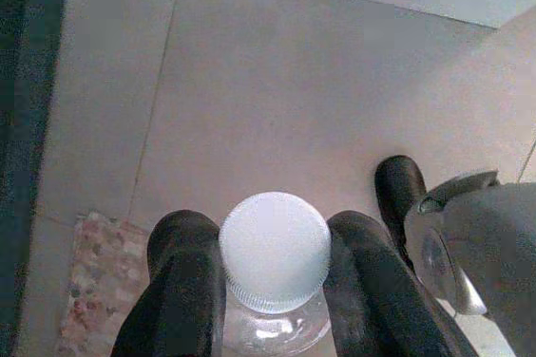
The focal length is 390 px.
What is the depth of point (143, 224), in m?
0.689
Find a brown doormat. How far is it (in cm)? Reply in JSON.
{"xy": [110, 277], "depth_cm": 71.6}
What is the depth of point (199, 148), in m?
0.646
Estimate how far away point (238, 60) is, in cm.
60.6
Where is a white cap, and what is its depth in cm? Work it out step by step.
Location: (275, 237)
Edges: (275, 192), (275, 312)
Size in pixels = 312 - 192 = 120 px
Real size ≈ 2.8 cm
Distance from the camera = focal length × real size / size in pixels = 390 × 2.8 / 120 = 9.1 cm
